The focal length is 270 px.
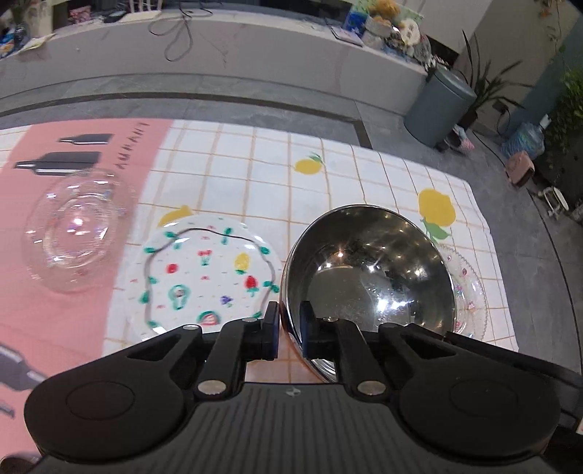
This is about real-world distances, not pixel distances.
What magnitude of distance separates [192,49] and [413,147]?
1144mm

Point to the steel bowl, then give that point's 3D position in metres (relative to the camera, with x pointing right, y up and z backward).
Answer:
(368, 277), at (0.056, -0.025, -0.192)

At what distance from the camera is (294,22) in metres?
0.997

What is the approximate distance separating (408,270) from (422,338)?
0.112 meters

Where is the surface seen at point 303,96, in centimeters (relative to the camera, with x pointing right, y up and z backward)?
(5.5, 69.4, -115.1)

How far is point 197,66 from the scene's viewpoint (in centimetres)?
103.3

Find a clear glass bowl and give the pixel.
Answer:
(78, 233)

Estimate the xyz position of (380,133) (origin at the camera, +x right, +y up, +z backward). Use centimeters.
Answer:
(41.6, 51.0, -114.8)

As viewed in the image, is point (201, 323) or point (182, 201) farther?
point (182, 201)

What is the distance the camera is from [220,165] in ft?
0.998

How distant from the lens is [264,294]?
23.7 cm

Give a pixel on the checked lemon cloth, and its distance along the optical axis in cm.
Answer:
(255, 175), 30.8 cm

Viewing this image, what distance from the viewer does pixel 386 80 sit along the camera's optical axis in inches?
44.16

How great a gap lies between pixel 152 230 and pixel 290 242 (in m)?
0.141

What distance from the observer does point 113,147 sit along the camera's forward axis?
28.0 cm

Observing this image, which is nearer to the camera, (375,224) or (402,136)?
(375,224)

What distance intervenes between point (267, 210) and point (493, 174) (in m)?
1.734

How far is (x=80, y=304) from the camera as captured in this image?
7.49 inches

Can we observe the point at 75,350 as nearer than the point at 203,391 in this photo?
No

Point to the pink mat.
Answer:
(55, 310)

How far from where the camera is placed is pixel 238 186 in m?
0.296
